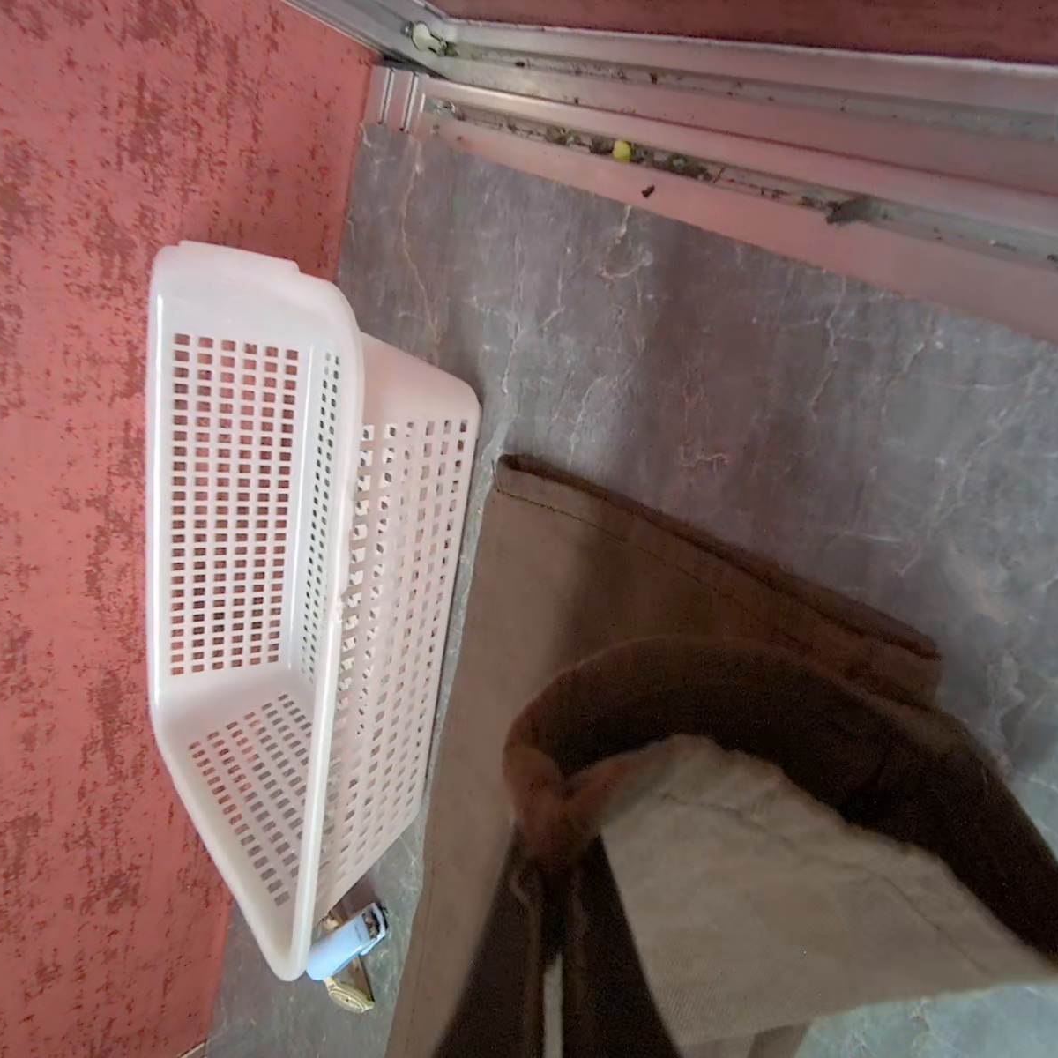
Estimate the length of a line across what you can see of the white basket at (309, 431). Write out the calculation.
Physical size ~ 32.7 cm
Opposite edges: (296, 976), (316, 278)
Apparent size = sqrt((316 - 296)**2 + (976 - 278)**2) = 698 px
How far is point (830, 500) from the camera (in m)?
0.21
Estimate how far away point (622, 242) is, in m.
0.27
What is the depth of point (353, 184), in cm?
40.6
